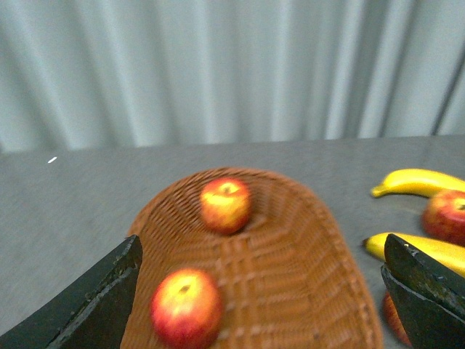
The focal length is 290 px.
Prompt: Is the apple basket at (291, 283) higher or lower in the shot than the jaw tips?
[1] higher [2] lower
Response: [2] lower

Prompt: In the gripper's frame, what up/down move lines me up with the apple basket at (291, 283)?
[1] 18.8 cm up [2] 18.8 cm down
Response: [2] 18.8 cm down

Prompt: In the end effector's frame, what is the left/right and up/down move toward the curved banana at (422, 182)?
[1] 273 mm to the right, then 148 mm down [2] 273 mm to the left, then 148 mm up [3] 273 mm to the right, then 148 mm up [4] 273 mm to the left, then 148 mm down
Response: [1] 273 mm to the right, then 148 mm down

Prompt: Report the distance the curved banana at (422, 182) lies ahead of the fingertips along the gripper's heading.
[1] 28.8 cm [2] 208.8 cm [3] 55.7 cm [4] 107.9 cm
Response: [1] 28.8 cm

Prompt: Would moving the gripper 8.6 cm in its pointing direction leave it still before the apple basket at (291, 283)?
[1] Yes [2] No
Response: [1] Yes

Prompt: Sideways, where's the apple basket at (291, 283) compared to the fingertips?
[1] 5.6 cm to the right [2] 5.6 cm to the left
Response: [1] 5.6 cm to the right

